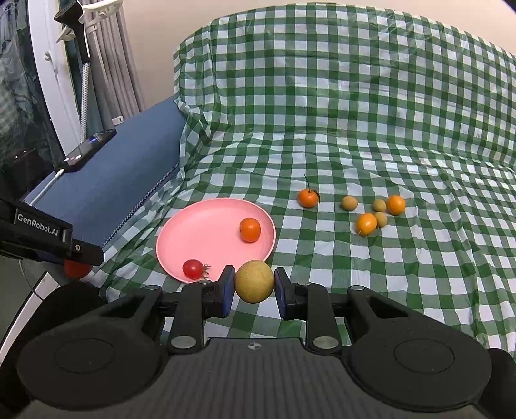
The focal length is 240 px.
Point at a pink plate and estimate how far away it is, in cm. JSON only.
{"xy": [203, 231], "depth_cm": 41.9}
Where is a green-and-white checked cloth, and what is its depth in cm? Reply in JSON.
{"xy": [371, 102], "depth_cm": 57.7}
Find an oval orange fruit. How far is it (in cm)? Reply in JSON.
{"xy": [366, 223], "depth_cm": 37.7}
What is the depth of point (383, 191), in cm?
46.2
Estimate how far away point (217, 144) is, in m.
0.677
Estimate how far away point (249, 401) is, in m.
0.038
